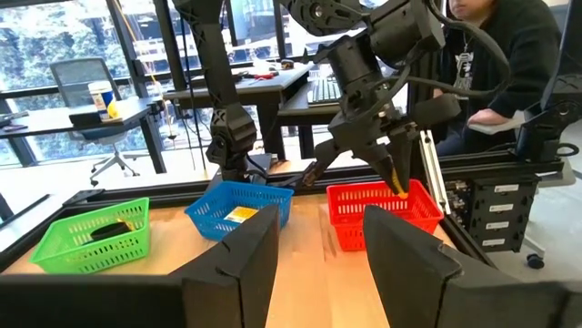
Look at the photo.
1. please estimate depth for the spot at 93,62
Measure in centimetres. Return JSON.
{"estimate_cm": 278.7}
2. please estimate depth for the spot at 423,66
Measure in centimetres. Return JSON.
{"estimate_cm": 48.4}
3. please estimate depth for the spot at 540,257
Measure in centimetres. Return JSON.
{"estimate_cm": 134.9}
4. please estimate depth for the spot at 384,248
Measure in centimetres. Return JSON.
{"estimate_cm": 8.7}
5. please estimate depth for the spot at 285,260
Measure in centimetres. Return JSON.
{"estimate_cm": 43.2}
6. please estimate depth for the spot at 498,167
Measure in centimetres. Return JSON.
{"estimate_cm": 56.3}
